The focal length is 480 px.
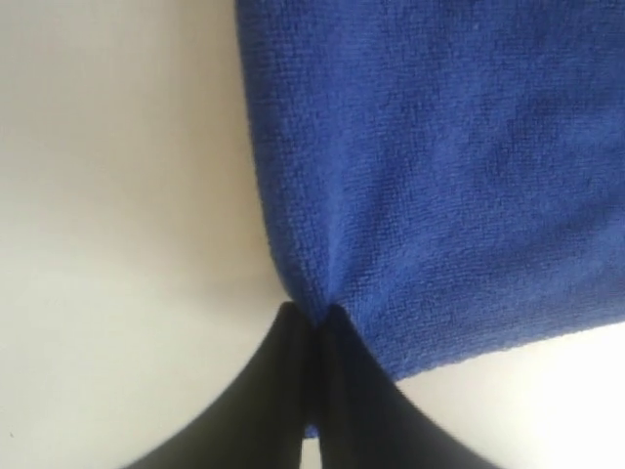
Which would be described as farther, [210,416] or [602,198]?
[602,198]

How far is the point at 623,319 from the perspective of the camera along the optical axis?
0.156 m

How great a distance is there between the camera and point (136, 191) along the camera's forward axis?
0.127m

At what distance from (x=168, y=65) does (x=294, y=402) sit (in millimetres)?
85

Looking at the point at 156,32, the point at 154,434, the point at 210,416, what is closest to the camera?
the point at 210,416

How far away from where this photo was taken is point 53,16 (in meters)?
0.112

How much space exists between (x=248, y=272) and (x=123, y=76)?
61 millimetres

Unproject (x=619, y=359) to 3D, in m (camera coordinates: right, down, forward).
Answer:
(0.106, 0.049, 0.167)

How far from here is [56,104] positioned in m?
0.118

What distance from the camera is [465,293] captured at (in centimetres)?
14.3

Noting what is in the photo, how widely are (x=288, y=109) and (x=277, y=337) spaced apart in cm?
5.3

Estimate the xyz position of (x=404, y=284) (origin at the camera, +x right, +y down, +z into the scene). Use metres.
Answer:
(0.027, 0.019, 0.138)

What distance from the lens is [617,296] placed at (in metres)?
0.153

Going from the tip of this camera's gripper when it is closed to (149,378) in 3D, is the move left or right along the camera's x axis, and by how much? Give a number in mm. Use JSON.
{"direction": "left", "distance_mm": 47}

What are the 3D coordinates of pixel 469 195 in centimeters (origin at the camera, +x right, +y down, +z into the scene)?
(4.5, -0.6, 13.7)

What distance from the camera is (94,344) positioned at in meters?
0.138

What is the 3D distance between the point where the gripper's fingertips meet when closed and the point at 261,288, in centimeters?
2.7

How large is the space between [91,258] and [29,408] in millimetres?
51

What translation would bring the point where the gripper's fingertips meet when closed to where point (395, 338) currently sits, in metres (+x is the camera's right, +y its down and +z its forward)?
(0.025, 0.003, 0.019)

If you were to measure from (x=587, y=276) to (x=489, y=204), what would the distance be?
4.1 centimetres

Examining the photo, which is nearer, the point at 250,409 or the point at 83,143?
the point at 250,409

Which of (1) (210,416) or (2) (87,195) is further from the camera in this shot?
(2) (87,195)

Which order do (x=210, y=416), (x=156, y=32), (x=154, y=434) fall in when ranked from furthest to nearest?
(x=154, y=434) → (x=156, y=32) → (x=210, y=416)

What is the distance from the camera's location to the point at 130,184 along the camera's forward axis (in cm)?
12.6

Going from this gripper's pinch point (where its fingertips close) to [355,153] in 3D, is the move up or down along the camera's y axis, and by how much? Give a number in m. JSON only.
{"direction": "up", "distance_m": 0.048}

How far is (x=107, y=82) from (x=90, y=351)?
0.075 meters

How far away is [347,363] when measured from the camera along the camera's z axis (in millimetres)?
87
